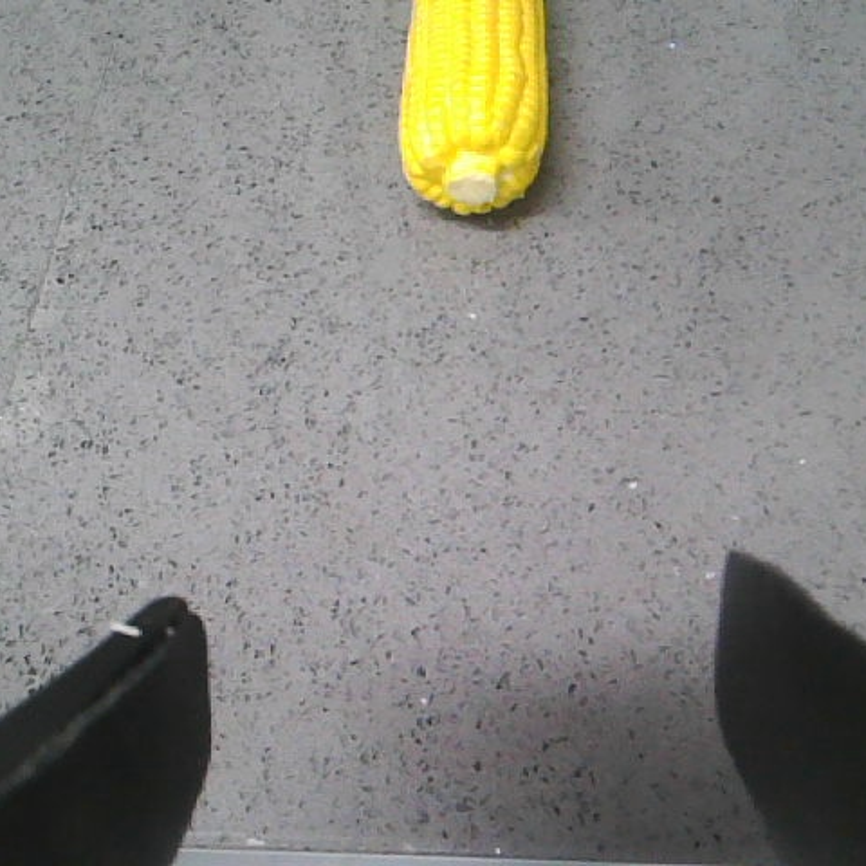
Given the gripper's current pointing direction, how far ahead of the fingertips is the corn? In centimetres, please. 21
For this frame, decide whether the end effector is aligned with the corn to within 4.4 centimeters. no
